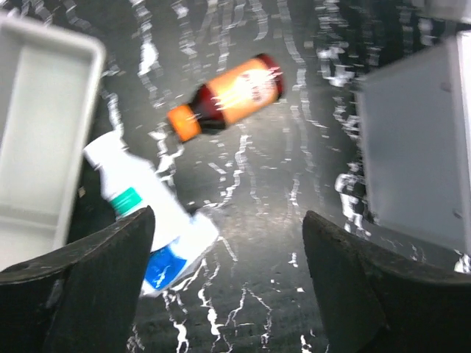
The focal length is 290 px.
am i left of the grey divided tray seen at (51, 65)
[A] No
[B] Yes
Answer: [A]
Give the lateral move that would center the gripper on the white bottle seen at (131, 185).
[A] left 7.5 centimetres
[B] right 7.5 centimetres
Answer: [A]
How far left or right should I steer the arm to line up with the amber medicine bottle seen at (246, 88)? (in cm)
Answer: right 1.4 centimetres
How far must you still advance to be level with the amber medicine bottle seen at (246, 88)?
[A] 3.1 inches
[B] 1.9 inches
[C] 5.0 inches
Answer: [C]
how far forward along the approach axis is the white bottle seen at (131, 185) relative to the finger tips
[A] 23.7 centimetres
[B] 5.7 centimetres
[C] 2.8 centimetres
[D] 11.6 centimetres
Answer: [B]
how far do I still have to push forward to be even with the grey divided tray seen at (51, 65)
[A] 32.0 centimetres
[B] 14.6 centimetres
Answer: [B]
